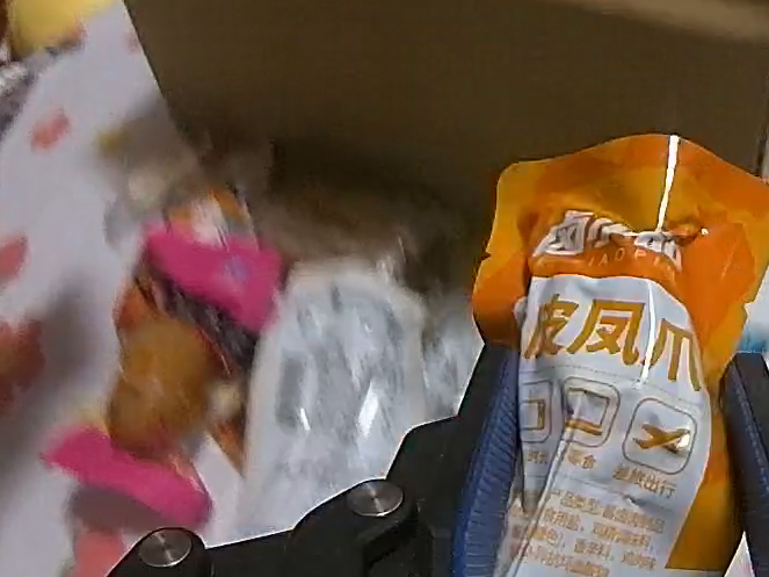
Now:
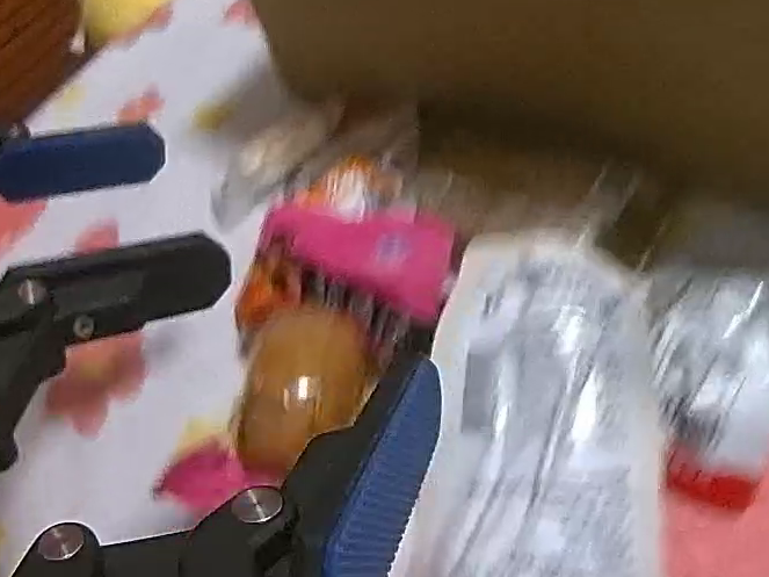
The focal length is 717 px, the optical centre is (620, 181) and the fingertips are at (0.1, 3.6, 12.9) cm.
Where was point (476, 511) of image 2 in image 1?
[280, 489]
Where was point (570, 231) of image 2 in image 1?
[373, 263]
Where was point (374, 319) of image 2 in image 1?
[219, 330]
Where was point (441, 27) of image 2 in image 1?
[285, 82]
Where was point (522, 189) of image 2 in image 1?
[346, 225]
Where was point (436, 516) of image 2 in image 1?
[254, 492]
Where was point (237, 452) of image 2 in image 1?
[108, 431]
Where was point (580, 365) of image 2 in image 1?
[363, 375]
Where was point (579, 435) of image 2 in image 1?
[360, 432]
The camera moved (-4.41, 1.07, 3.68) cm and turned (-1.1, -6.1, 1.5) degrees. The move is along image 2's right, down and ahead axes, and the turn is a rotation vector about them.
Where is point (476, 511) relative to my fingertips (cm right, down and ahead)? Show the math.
Match in image 1: (280, 489)
Lens distortion: too large to triangulate
Depth by eye ≈ 15.9 cm
Right of the camera ≈ -3.5 cm
Down from the camera ≈ 8.1 cm
Offset = (right, down, depth) − fingertips = (-3.5, 8.1, 15.9) − (0.1, 3.6, 12.9) = (-3.6, 4.5, 3.0) cm
Between the fingers? no
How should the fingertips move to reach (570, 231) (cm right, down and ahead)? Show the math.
Match in image 1: (373, 263)
Lens distortion: too large to triangulate
Depth by eye ≈ 21.4 cm
Right of the camera = (x − centre x) × depth / focal length = (570 − 620) × 21.4 / 717 = -1.5 cm
Down from the camera = (y − centre y) × depth / focal length = (231 − 181) × 21.4 / 717 = 1.5 cm
Offset = (right, down, depth) − fingertips = (-1.5, 1.5, 21.4) − (0.1, 3.6, 12.9) = (-1.6, -2.1, 8.5) cm
Between the fingers? no
